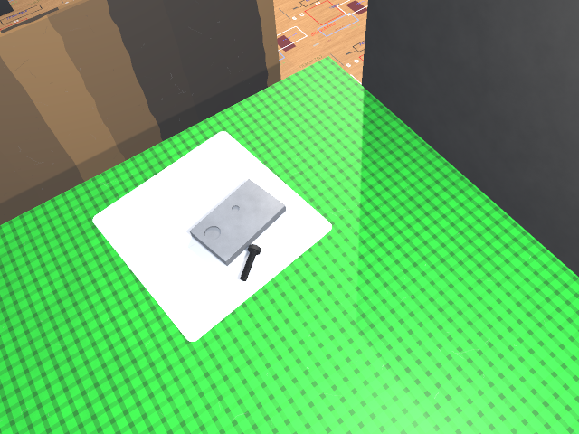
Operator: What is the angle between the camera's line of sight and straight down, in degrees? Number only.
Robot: 33
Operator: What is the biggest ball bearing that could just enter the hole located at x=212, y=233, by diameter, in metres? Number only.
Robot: 0.029
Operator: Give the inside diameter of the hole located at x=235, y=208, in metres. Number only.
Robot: 0.015
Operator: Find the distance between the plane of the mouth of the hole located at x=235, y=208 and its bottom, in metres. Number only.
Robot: 0.004
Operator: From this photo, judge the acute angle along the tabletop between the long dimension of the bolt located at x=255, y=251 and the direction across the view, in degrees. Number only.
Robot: 73
